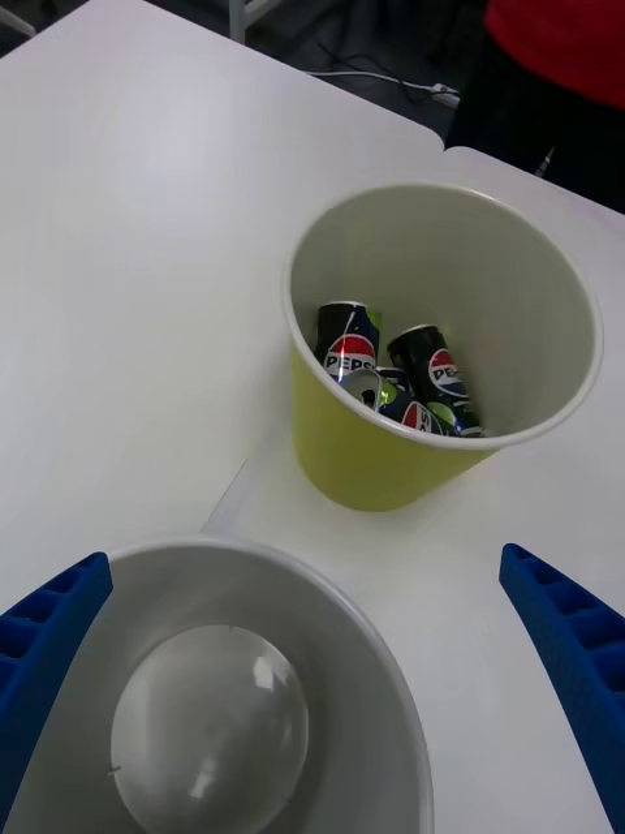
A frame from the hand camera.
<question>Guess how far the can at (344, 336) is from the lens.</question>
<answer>I'd say 15.2 in.</answer>
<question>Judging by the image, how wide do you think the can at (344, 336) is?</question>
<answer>Around 1.8 in, I'd say.</answer>
